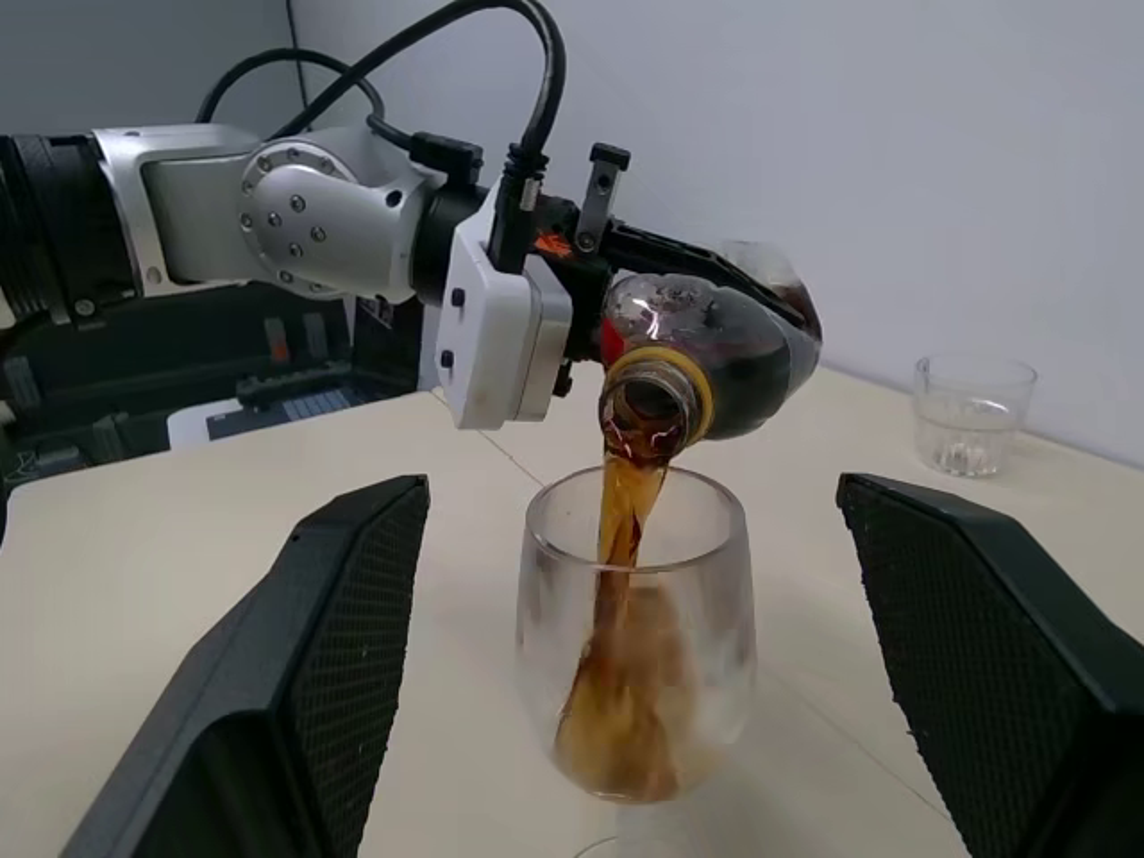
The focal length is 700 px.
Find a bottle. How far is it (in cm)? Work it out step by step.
Location: (665, 335)
Edges: (702, 279), (715, 439)
Size in the image = √((715 - 702)² + (439 - 279)²) = 161 px
Physical size ≈ 4.3 cm
Depth = focal length × physical size / size in the image = 700 × 4.3 / 161 = 18.7 cm
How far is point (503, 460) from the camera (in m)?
0.617
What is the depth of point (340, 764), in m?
0.067
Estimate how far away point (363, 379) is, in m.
1.101
